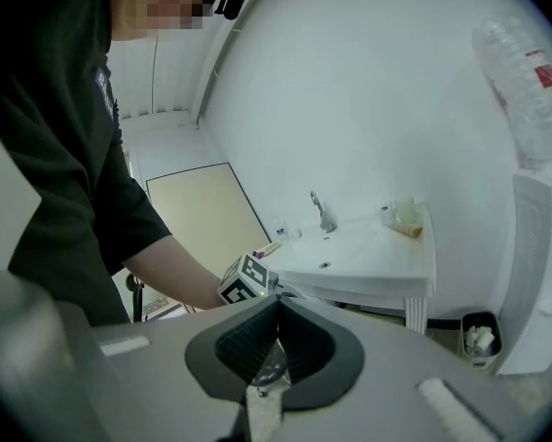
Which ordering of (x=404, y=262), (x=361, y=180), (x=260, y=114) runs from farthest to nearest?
(x=260, y=114)
(x=361, y=180)
(x=404, y=262)

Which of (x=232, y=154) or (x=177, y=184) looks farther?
(x=232, y=154)

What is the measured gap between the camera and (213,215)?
1359mm

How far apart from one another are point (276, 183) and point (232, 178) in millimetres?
675

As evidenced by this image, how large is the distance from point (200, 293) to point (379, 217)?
741mm

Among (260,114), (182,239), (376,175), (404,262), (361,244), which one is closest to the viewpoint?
(404,262)

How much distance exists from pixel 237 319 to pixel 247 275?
15.4 centimetres

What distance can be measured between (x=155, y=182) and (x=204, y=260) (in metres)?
0.901

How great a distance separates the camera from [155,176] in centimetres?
144.9

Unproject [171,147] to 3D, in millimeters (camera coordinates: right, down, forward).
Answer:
(-1383, -970, 1616)

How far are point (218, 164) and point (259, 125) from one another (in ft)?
2.403

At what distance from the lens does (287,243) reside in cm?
106.5

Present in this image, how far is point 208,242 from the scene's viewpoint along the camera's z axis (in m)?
1.255

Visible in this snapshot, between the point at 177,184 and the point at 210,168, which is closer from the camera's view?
the point at 177,184

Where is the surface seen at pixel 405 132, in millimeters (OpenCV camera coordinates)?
(535, -374, 433)

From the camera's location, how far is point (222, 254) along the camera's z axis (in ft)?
4.188

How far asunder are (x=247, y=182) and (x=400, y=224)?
1.324m

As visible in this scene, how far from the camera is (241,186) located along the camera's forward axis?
5.222ft

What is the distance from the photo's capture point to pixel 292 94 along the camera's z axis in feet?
2.477

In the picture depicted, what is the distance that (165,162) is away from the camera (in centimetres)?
154.4

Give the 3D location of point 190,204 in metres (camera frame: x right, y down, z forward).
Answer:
(-0.810, -0.153, 1.287)

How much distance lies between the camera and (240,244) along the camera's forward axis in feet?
4.533
